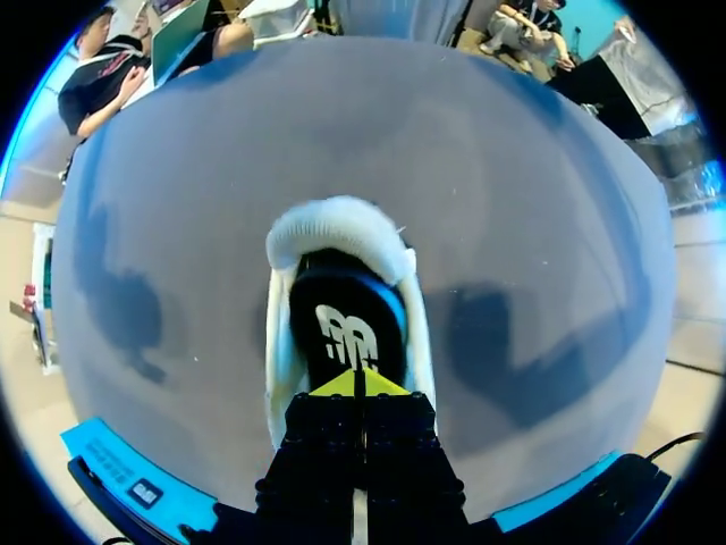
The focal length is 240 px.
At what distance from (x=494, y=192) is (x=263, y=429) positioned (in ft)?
1.026

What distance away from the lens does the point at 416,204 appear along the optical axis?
0.187m

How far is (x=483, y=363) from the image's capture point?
18.4cm

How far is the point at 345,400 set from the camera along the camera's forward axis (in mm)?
80

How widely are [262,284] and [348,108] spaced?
182 mm

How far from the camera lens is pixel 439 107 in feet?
0.615

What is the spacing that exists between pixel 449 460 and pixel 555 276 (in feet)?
0.710

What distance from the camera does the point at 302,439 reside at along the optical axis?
0.204 feet

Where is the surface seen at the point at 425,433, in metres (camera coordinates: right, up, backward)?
(0.021, -0.051, -0.065)

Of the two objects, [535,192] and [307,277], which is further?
[535,192]

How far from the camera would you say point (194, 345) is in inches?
7.42

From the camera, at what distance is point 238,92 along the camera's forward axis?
7.55 inches

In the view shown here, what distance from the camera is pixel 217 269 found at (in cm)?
18.9

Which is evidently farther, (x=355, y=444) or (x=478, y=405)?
(x=478, y=405)

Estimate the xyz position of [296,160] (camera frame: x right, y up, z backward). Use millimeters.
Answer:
(-57, 103, -189)

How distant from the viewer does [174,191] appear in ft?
0.628

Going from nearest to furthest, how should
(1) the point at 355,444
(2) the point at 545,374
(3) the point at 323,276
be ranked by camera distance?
(1) the point at 355,444
(3) the point at 323,276
(2) the point at 545,374

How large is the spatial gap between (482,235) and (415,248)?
0.205 ft

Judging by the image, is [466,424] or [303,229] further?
[466,424]

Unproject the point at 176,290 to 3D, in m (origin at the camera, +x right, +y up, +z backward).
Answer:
(-0.186, -0.012, -0.190)

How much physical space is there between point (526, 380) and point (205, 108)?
0.474 meters

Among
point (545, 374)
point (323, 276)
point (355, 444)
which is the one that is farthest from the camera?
point (545, 374)

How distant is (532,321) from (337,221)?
212 mm
